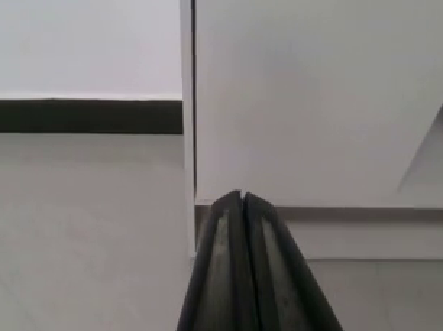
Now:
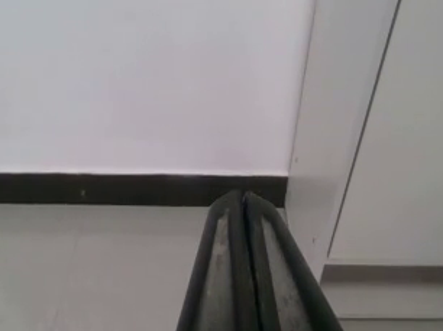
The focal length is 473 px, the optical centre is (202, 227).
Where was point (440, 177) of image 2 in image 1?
[298, 109]
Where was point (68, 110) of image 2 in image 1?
out of view
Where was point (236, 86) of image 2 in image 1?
out of view
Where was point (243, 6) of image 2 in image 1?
out of view
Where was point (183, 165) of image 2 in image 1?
[72, 89]
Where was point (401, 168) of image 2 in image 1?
[250, 99]
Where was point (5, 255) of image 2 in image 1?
out of view
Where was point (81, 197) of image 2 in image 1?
out of view
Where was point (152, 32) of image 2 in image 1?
out of view
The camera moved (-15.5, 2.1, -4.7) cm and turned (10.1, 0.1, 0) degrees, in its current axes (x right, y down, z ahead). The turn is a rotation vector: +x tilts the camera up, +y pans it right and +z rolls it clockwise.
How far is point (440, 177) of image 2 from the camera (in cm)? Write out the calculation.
Same point in image 1: (298, 109)
Lens distortion: small
With the camera's turn undone = (298, 109) rotated by (-10.1, -0.1, 0) degrees = (295, 195)
Parallax in x = 295 - 440 = -145 px
Pixels from centre = 295 - 202 = 93 px
Depth = (focal length · move right - pixels from centre · move ahead) / parallax = (473 · (-15.5) - 93 · (-4.7)) / (-145) = (-7331.5 - (-437.1)) / (-145) = -6894.4 / (-145) = 47.5 cm
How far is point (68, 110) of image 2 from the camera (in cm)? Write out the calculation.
Same point in image 1: out of view, so can't triangulate
Estimated depth ≈ 67.0 cm
